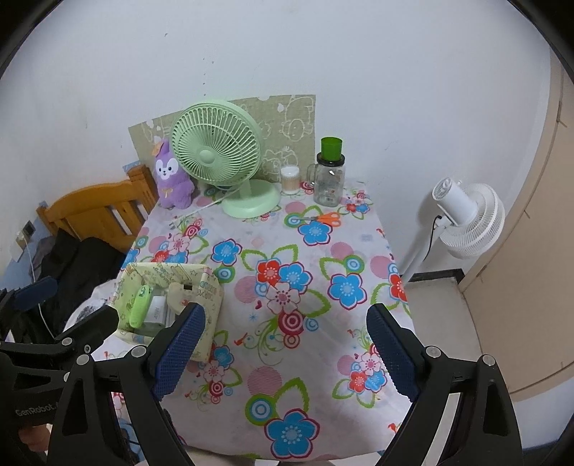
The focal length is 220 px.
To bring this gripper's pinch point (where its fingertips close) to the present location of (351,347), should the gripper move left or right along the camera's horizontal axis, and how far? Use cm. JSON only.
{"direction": "right", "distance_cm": 11.6}

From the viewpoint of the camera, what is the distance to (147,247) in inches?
21.36

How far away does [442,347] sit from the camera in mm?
922

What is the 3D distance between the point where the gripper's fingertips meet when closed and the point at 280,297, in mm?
302

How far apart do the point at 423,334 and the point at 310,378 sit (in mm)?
1049

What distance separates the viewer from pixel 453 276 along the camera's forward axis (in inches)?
46.72

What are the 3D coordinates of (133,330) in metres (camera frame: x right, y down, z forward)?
(-0.316, 0.177, 0.356)

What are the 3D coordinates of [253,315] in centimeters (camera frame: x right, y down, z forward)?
(-6.0, 13.3, 40.4)

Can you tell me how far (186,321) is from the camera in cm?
9.4

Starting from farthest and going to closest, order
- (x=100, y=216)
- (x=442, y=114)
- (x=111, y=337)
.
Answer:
(x=100, y=216)
(x=442, y=114)
(x=111, y=337)

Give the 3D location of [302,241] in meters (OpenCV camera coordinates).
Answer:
(0.041, -0.009, 0.523)

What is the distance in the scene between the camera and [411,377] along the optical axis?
0.208 feet

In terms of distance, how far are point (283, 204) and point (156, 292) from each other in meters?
0.408

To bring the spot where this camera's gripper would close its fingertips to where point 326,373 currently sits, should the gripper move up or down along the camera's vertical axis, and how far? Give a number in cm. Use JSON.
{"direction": "down", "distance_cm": 17.8}

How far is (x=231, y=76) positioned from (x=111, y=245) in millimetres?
971

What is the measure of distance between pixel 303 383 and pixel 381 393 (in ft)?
0.444

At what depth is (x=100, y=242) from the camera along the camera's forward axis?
82.4 cm

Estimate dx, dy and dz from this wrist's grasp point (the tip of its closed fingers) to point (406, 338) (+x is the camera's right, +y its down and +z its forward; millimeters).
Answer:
(52, 4, -49)

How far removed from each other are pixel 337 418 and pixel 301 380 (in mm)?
91

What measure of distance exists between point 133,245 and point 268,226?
41.8 centimetres

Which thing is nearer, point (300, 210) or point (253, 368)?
point (253, 368)

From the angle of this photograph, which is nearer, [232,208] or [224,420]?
[224,420]

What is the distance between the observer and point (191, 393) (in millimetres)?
299

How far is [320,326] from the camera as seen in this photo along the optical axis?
38.0 centimetres

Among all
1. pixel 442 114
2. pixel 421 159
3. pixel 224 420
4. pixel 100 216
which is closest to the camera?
pixel 224 420

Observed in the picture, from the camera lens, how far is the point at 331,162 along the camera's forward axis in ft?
1.655
